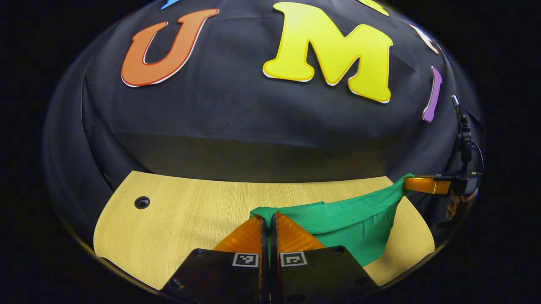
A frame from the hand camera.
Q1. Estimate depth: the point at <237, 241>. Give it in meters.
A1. 0.086

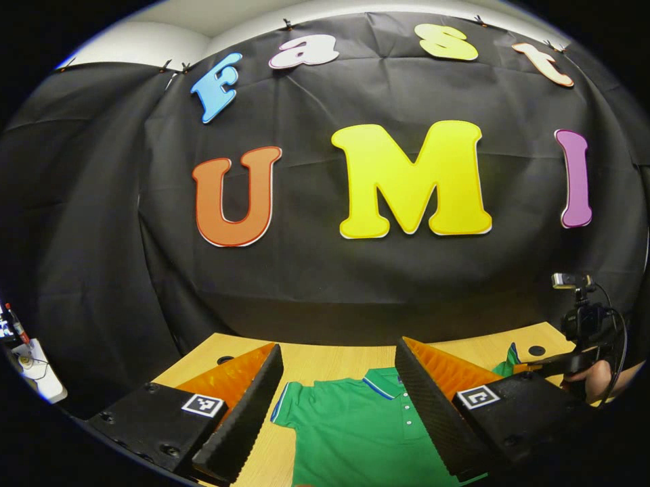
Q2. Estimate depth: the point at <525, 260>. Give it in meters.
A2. 0.383

